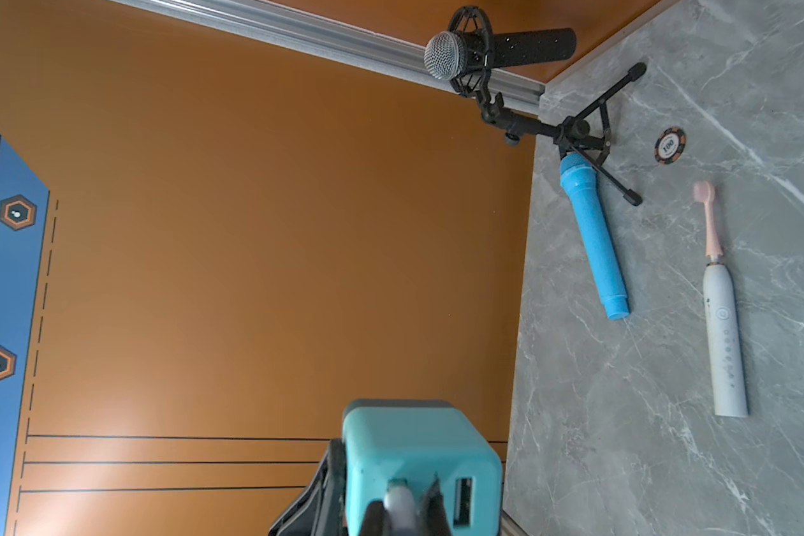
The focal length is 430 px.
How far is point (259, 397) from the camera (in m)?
0.70
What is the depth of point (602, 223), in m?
0.58
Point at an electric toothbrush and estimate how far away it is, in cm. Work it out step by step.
Location: (723, 328)
Edges: (706, 180), (732, 416)
Size in pixels = √((732 - 706)² + (416 - 180)²) = 237 px
Physical size ≈ 21.6 cm
Distance from the camera = focal length · physical size / size in pixels = 430 · 21.6 / 237 = 39.2 cm
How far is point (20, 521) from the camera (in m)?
0.60
